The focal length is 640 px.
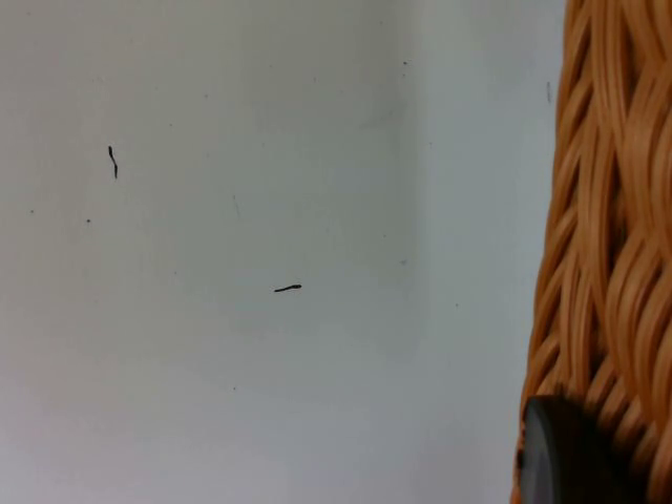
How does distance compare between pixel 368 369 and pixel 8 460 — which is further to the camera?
pixel 368 369

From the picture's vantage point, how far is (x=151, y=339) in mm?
303

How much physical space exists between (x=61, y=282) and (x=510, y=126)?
246mm

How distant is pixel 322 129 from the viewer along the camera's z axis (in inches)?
12.44

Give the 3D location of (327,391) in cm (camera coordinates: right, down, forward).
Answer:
(-0.7, 6.9, 34.9)

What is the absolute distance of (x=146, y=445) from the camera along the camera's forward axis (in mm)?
313

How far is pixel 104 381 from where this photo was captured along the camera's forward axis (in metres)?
0.30

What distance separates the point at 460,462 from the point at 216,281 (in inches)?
7.74

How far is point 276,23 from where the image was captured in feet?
0.97

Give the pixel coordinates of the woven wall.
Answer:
(609, 264)

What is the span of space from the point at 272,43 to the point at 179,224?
93 millimetres

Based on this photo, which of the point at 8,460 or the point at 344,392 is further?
the point at 344,392

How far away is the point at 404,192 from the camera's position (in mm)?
343

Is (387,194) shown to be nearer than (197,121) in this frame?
No

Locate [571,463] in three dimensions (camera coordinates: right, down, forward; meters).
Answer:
(0.041, 0.036, 0.116)

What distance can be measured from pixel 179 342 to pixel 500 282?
18.9 centimetres

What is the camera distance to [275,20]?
0.964 feet

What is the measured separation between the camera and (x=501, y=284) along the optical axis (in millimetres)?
383
